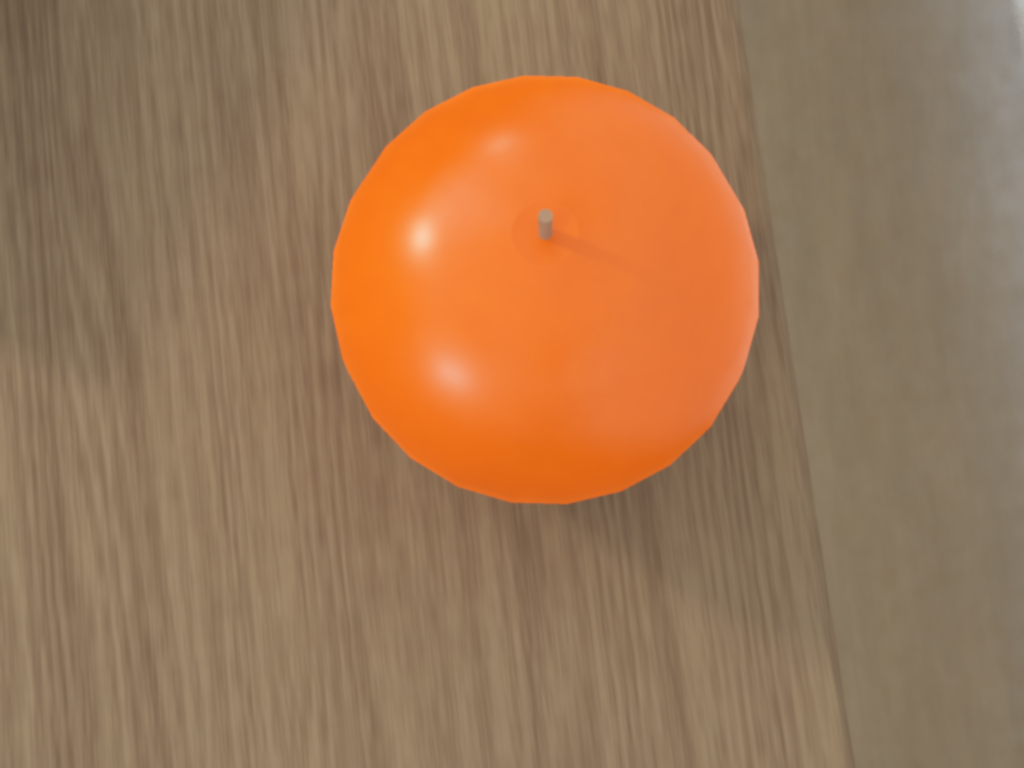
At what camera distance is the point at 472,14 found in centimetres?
42.9

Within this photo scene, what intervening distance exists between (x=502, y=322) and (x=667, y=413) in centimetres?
3.6

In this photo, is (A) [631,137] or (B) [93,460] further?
(B) [93,460]

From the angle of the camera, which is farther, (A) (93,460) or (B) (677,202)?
(A) (93,460)

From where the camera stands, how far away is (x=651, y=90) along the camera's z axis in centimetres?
42.5

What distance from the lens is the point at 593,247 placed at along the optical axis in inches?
13.30

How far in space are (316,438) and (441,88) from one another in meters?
0.083

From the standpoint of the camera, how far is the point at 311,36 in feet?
1.407

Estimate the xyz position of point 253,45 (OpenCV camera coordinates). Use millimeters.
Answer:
(-58, -76, 428)

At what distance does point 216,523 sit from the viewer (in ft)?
1.329

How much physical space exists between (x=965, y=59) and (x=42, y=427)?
10.95 inches

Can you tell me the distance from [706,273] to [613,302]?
0.79 inches

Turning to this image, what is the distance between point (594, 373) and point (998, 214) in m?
0.221

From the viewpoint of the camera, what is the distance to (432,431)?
35.2 centimetres

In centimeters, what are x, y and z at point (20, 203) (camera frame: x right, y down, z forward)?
(-10.8, -4.0, 42.1)

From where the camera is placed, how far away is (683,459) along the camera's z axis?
16.01 inches

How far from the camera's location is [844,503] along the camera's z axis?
0.808 m

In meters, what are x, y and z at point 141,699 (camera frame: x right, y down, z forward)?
(-0.077, 0.065, 0.397)

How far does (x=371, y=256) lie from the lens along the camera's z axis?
350 millimetres

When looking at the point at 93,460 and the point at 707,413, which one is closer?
the point at 707,413

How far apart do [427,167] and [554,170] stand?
24 mm
